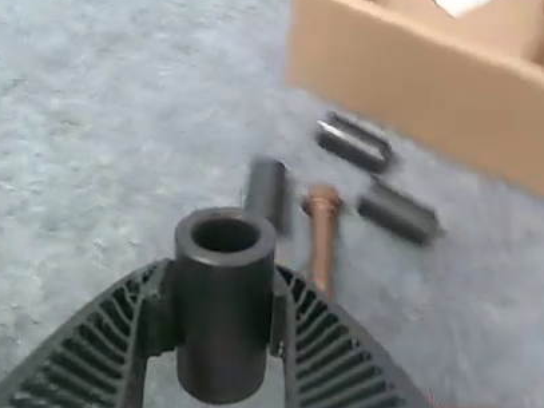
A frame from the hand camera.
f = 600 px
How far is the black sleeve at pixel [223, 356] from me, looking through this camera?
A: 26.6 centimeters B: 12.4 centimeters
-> B
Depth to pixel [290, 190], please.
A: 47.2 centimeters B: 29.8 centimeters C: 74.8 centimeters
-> B
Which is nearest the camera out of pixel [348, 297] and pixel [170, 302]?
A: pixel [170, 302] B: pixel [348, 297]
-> A
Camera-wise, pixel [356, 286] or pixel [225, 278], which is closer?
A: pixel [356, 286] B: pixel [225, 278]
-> B
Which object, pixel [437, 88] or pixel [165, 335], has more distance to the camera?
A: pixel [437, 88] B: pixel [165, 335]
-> A
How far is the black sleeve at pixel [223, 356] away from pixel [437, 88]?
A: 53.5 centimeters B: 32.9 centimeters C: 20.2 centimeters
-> C
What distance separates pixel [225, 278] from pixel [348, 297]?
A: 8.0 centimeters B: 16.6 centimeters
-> B
